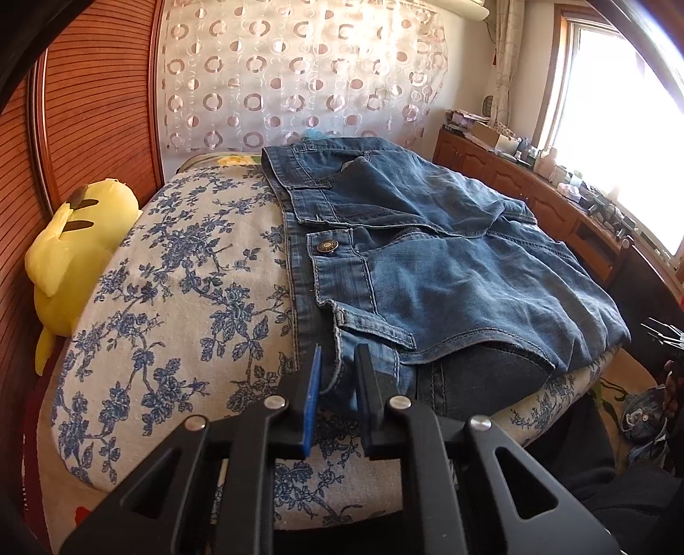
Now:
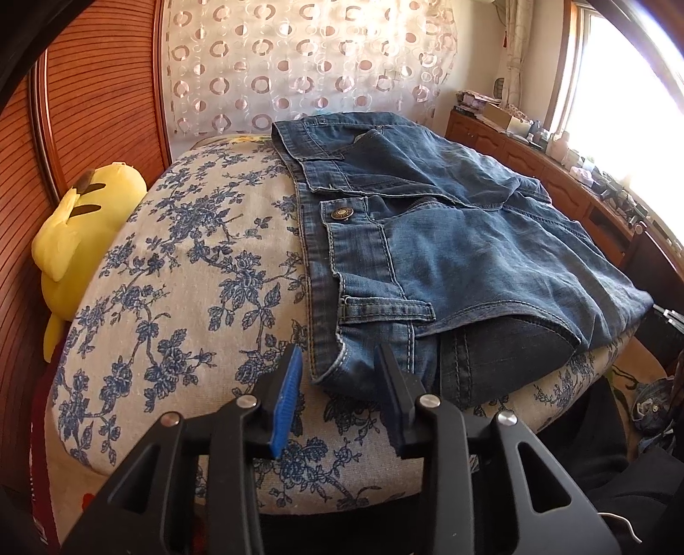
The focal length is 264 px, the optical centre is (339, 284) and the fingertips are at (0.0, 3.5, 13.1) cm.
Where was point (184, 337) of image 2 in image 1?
[178, 367]
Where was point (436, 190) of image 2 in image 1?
[420, 220]
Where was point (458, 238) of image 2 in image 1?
[440, 269]
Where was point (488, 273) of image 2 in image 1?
[467, 303]
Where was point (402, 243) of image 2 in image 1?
[384, 276]
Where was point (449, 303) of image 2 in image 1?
[429, 333]
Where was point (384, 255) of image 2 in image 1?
[367, 288]
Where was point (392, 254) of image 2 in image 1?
[374, 287]
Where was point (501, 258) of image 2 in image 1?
[481, 287]
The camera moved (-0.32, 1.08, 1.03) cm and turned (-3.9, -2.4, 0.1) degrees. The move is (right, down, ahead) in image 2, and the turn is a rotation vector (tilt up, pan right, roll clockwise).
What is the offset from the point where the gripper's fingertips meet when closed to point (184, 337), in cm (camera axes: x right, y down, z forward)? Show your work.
Match in image 1: (178, 367)
Lens distortion: too large to triangulate
Depth by eye ≈ 13.7 cm
Right of the camera ≈ -9.4 cm
Down from the camera ≈ 3.3 cm
Offset = (right, down, depth) − fingertips = (-9.4, 3.3, 13.7) − (0.0, 3.5, 13.1) = (-9.4, -0.2, 0.6) cm
Between the fingers? no
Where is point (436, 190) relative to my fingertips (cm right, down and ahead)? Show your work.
Match in image 1: (420, 220)
Lens distortion: small
Without the rotation = (420, 220) rotated by (3.9, 2.4, -0.1) degrees = (434, 199)
Shift in y = 199 − 190 = 9 px, too small to triangulate
Depth by eye ≈ 25.4 cm
Right of the camera ≈ 10.3 cm
Down from the camera ≈ -10.0 cm
Offset = (right, down, depth) − fingertips = (10.3, -10.0, 25.4) − (0.0, 3.5, 13.1) = (10.3, -13.5, 12.3) cm
Between the fingers? no
